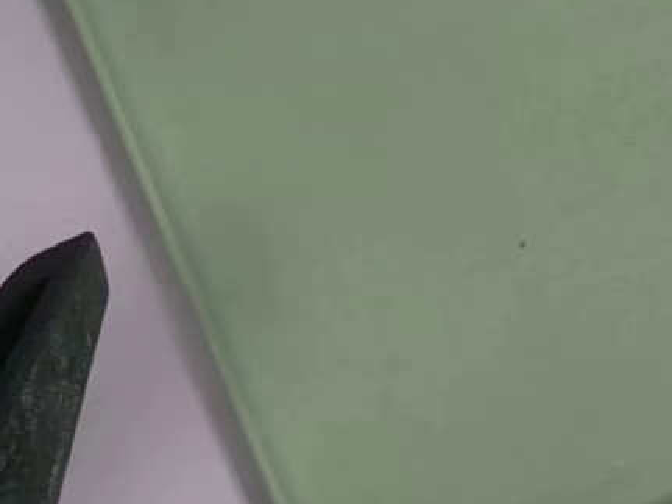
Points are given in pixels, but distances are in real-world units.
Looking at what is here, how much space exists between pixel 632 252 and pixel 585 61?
0.06m

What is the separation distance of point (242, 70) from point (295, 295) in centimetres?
6.2

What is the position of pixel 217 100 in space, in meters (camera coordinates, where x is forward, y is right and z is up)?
(0.273, -0.031, 0.040)

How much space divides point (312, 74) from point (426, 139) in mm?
35

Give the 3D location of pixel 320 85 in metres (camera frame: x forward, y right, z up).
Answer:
(0.275, -0.004, 0.045)

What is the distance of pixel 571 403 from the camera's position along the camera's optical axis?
0.27 m

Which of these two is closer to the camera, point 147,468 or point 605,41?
point 147,468

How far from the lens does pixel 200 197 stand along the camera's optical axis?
26.9 cm

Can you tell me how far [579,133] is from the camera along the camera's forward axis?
10.96 inches

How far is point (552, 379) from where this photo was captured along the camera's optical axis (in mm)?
269

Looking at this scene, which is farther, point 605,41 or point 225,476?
point 605,41

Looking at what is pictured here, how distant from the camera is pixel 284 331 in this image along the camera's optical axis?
0.872ft

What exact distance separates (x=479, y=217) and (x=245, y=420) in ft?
0.27

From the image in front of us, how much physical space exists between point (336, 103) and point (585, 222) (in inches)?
2.98

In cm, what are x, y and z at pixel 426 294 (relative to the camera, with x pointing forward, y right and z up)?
(27.0, 2.5, -1.1)

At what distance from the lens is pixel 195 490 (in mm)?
261

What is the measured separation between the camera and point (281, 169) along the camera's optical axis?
27.1cm

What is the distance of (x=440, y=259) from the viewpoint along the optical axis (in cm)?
27.1

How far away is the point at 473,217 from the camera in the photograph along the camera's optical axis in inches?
10.76

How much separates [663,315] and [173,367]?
0.439 ft
